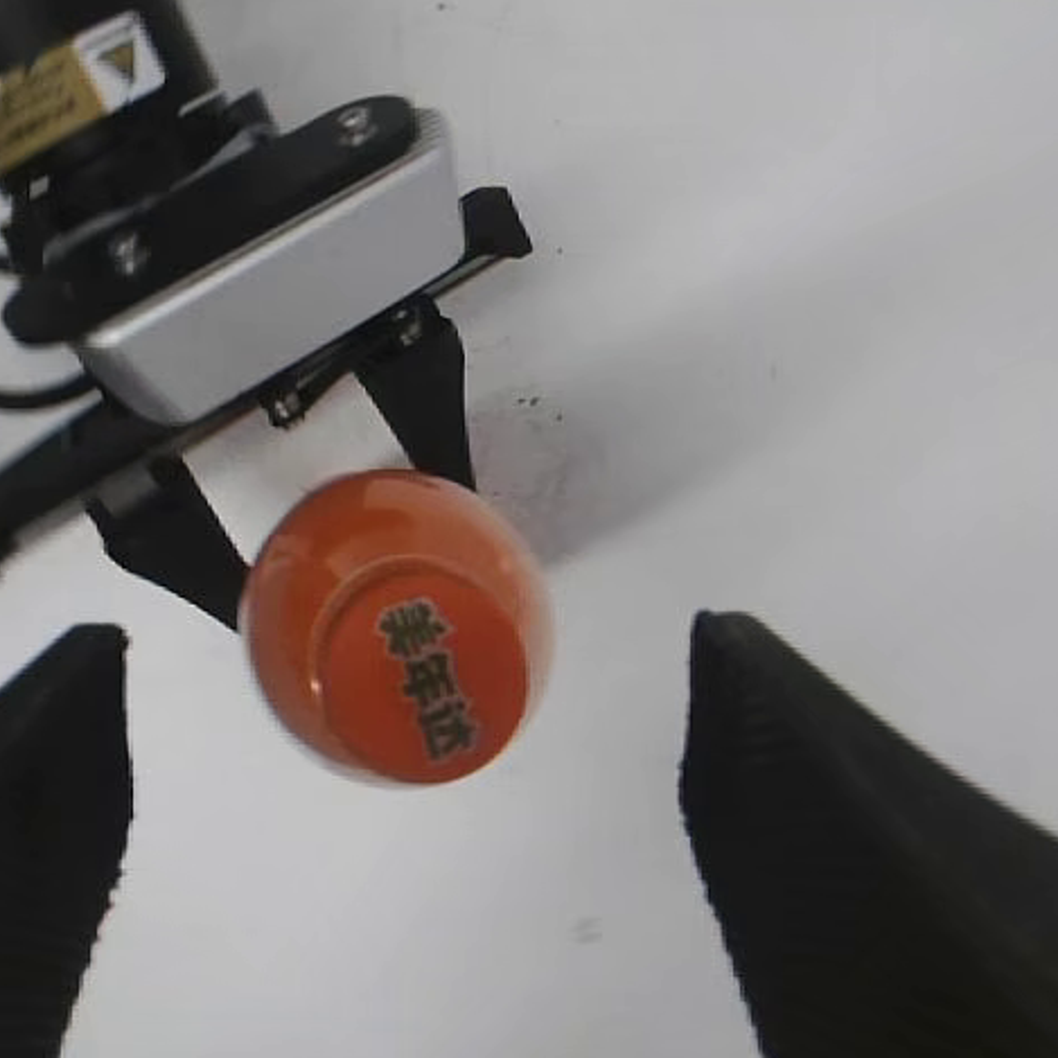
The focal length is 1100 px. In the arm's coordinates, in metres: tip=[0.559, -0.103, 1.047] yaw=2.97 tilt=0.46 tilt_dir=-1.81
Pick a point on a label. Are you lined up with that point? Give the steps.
Label: pixel (102, 71)
Going straight down, the gripper lands at: (377, 567)
Offset right in the image ~ -0.062 m
Offset up in the image ~ 0.116 m
Image right, in the arm's axes = (cos(yaw), sin(yaw)) = (cos(2.97), sin(2.97)) = (-0.985, 0.171)
Image up, in the arm's axes = (-sin(yaw), cos(yaw)) = (-0.171, -0.985)
Move = offset right * image right + offset up * image up = -0.062 * (-0.985, 0.171) + 0.116 * (-0.171, -0.985) = (0.041, -0.125) m
Goal = tip + move = (0.559, -0.103) + (0.041, -0.125) = (0.600, -0.228) m
Length of the move = sqrt(0.041**2 + (-0.125)**2) = 0.132 m
Lined up (within 0.02 m)? 0.132 >= 0.02, so no
